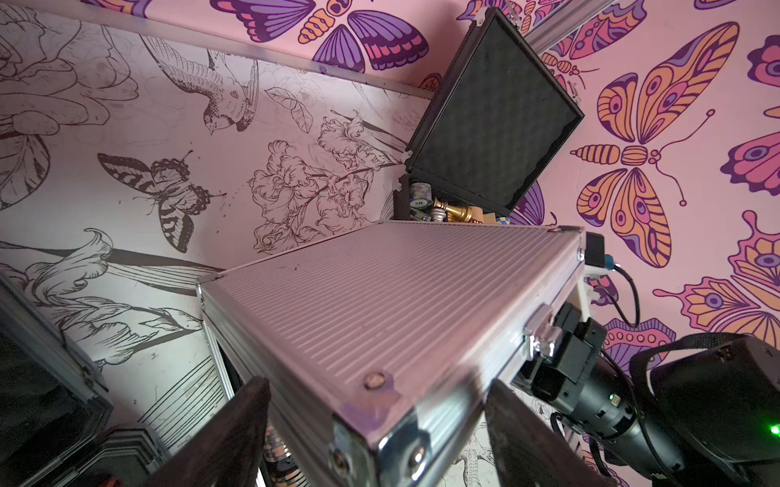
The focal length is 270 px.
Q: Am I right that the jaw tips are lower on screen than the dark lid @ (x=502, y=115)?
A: Yes
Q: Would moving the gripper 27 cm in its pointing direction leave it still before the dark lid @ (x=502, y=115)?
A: Yes
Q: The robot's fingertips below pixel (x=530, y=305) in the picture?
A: Yes
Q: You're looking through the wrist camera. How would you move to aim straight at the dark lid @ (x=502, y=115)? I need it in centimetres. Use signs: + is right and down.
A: [19.5, -5.6]
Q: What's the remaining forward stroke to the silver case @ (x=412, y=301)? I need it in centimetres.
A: 4.0
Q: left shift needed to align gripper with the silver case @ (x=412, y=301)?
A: No
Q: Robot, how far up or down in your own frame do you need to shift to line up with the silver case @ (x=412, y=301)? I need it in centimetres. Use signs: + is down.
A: -0.5
